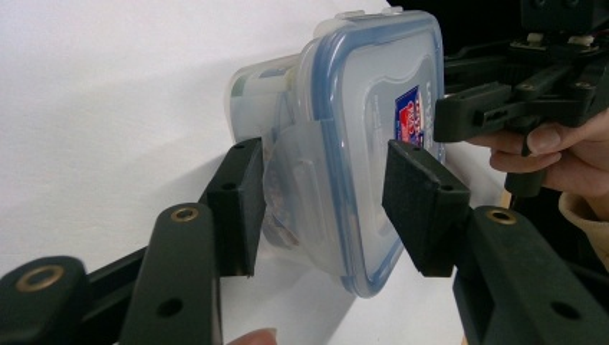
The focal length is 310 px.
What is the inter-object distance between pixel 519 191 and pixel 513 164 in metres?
0.029

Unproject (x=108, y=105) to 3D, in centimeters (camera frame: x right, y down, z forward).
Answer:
(-8.3, -2.9, 13.2)

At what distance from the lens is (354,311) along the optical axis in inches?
5.95

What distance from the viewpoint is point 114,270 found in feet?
0.222

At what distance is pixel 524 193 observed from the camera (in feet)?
0.776

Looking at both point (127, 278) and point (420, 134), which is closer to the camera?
point (127, 278)

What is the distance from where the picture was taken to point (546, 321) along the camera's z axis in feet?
0.152

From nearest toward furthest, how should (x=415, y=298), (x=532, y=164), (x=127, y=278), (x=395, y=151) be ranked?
(x=127, y=278)
(x=395, y=151)
(x=415, y=298)
(x=532, y=164)

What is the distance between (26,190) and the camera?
102mm

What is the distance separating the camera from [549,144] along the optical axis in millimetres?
183

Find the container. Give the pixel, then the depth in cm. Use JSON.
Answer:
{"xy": [359, 144], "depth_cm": 11.4}

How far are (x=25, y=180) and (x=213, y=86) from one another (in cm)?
9.4

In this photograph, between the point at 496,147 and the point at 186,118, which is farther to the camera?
the point at 496,147

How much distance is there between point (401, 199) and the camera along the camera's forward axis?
0.099 metres

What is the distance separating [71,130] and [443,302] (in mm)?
213

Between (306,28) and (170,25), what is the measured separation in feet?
0.396

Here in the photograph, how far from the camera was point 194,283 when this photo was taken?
55mm

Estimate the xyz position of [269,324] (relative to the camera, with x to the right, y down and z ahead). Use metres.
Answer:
(-0.014, 0.061, 0.125)
